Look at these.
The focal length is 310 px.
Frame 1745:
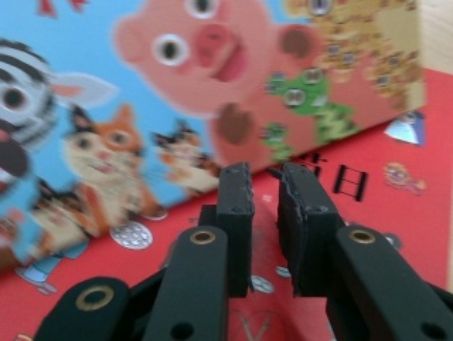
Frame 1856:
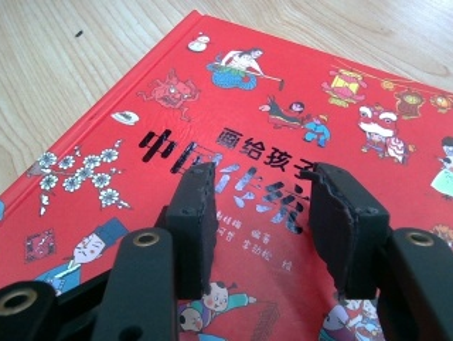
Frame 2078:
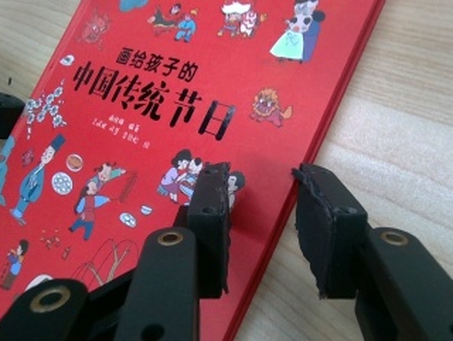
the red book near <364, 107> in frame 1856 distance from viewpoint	5 inches
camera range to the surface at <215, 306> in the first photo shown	2 inches
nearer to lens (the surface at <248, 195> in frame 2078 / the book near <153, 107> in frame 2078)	the surface at <248, 195> in frame 2078
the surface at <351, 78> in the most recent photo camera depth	4 inches
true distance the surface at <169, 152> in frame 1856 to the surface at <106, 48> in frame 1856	4 inches
